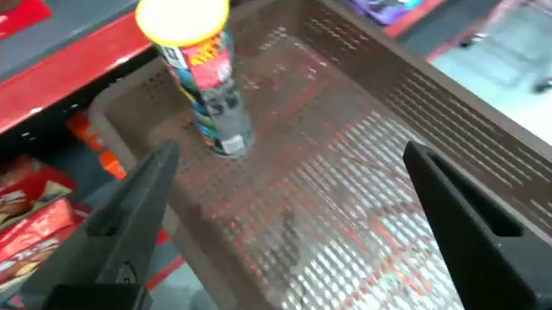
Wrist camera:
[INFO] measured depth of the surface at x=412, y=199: 411 millimetres
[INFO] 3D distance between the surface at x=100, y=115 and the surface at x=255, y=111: 214 millimetres
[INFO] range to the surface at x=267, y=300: 354 millimetres
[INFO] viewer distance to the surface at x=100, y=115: 343 millimetres
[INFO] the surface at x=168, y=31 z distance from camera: 229 millimetres
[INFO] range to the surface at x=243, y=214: 396 millimetres
